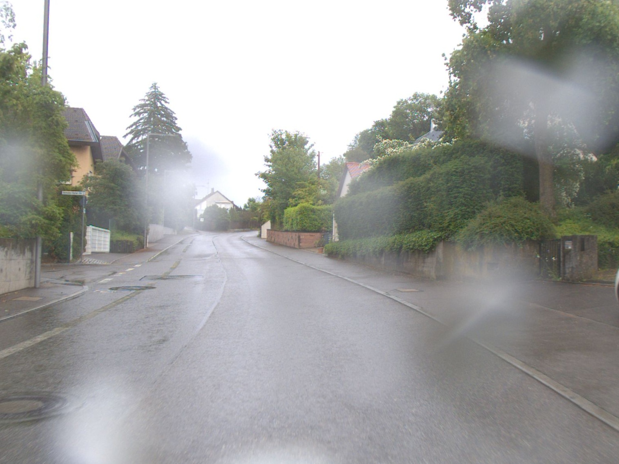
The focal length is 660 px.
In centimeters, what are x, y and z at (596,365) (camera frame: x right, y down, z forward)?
(307, 136, 691)

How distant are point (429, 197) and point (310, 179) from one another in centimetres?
4328

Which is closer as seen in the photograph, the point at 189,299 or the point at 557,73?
the point at 189,299

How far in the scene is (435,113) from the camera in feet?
115

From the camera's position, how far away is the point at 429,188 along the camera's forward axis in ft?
74.2

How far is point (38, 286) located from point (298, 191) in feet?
130

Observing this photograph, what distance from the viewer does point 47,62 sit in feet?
60.0

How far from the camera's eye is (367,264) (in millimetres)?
28914

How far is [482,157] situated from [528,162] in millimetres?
1936

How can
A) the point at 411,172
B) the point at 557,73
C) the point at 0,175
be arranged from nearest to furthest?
the point at 0,175
the point at 557,73
the point at 411,172

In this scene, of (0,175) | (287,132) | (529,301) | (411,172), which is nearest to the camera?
(529,301)

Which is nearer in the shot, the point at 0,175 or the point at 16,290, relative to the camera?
the point at 0,175

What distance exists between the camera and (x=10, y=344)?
31.8ft

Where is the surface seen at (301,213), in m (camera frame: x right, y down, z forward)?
(-0.65, -1.46, 52.87)

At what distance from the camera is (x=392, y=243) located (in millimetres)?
25018

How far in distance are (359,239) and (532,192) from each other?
1069cm

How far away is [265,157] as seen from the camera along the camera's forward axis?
2943 inches

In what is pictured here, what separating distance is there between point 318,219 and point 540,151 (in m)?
33.3

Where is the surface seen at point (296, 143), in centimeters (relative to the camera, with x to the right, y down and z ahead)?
(-143, -931, 7256)

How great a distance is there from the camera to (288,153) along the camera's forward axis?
66737 millimetres

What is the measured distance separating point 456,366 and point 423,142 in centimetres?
2597

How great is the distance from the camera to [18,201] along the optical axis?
57.9ft

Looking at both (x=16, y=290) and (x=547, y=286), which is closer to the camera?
(x=547, y=286)
